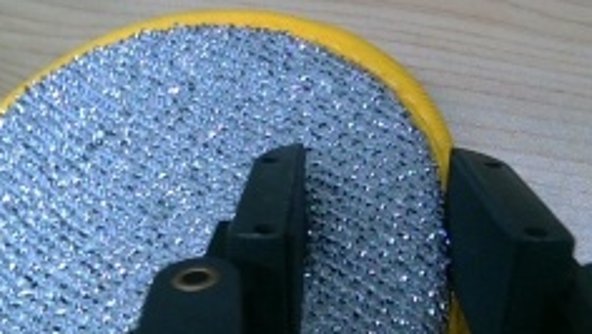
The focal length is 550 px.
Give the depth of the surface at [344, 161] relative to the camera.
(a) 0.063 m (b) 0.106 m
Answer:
(b) 0.106 m
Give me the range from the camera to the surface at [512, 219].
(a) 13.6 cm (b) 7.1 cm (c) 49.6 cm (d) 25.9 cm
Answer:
(b) 7.1 cm
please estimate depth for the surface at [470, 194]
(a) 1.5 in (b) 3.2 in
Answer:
(b) 3.2 in
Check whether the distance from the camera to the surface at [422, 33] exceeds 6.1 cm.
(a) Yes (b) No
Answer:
(a) Yes
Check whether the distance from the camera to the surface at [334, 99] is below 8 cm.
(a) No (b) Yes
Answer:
(a) No
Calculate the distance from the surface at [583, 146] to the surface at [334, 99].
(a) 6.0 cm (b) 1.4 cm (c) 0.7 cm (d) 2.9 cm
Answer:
(a) 6.0 cm
